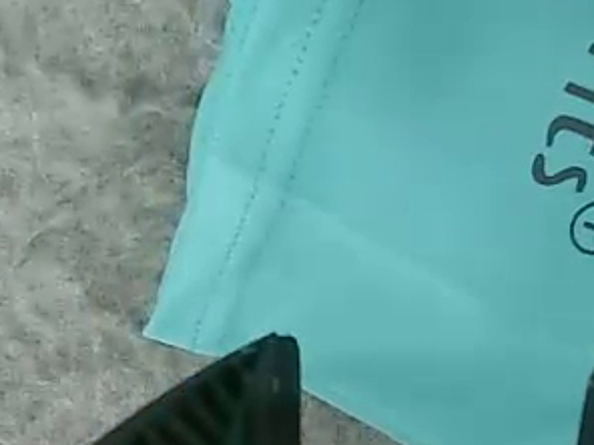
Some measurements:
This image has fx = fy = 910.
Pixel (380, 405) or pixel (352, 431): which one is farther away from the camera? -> Pixel (352, 431)
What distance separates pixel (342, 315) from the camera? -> 196 mm
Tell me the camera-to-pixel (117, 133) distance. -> 230 mm
